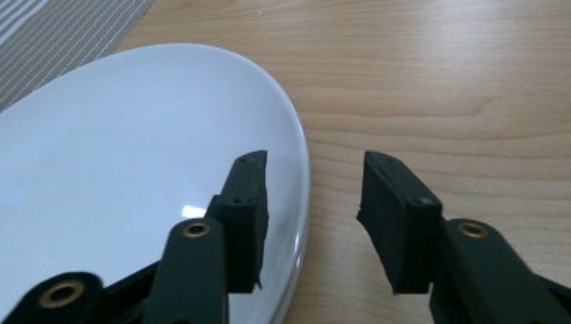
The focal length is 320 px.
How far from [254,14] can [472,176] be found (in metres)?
0.191

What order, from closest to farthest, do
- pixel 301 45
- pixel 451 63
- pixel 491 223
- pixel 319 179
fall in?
pixel 491 223
pixel 319 179
pixel 451 63
pixel 301 45

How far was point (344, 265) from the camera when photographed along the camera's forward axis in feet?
0.422

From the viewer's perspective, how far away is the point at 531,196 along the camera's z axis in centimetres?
12.7

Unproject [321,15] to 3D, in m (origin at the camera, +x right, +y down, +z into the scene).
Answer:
(0.025, -0.103, 0.225)

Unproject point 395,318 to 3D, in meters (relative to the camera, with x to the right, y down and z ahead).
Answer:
(0.039, 0.056, 0.115)

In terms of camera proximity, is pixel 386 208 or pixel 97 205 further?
pixel 97 205

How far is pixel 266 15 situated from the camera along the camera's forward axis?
240 mm

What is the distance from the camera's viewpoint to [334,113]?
0.173m

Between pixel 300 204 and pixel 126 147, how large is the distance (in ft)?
0.423

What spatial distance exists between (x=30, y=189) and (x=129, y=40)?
142mm

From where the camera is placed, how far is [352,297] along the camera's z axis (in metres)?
0.122

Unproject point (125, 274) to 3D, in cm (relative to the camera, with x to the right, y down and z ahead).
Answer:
(-6.9, 4.8, 13.9)

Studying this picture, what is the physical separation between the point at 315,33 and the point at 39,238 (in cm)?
20.0

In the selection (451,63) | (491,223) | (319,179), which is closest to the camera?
(491,223)

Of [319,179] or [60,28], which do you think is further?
[60,28]

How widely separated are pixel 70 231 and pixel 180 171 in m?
0.064

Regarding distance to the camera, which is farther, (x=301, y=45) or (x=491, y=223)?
(x=301, y=45)

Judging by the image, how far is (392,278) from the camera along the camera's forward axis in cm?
7.9

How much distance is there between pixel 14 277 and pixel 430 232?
190 millimetres

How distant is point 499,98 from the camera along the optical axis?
15.5cm

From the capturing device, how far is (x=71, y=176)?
18.3 cm

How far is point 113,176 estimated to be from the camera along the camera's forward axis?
0.591 feet
